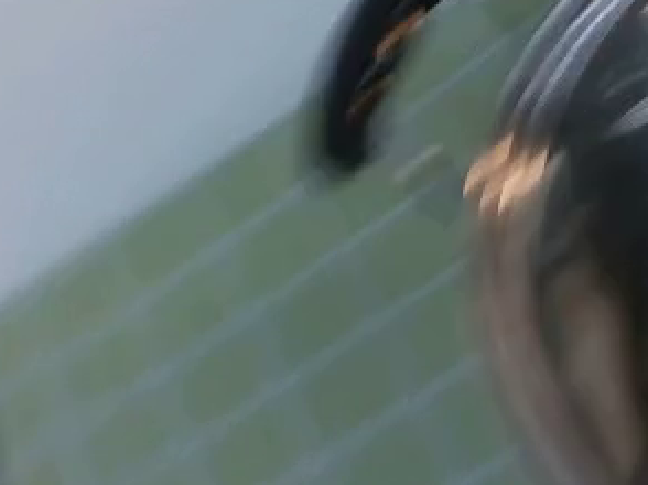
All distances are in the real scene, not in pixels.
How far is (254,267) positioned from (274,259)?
10 mm

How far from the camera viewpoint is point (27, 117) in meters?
0.548

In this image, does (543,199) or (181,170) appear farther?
(181,170)

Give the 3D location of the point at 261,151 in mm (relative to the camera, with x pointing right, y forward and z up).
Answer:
(-29, 625, 43)

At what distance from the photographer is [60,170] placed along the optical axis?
576mm

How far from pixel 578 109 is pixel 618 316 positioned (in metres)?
0.064

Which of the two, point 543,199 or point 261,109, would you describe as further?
point 261,109

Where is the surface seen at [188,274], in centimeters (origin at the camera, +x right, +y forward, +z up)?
(-6.2, 61.1, -1.5)

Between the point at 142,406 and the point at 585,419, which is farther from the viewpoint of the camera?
the point at 142,406

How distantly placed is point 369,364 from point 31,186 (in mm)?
166

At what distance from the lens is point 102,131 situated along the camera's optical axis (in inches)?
22.24

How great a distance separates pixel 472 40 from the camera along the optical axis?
1.930 feet

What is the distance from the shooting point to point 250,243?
60.1cm

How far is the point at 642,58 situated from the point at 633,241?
5.7cm

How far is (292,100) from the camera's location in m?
0.586

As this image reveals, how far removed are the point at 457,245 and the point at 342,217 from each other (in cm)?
6.3

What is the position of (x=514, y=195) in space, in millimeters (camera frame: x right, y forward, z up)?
(55, 380, 14)

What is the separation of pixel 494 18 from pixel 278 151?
117 mm

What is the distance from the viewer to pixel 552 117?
389 millimetres

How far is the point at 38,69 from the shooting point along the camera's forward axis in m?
0.531

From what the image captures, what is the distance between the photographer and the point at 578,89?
392mm
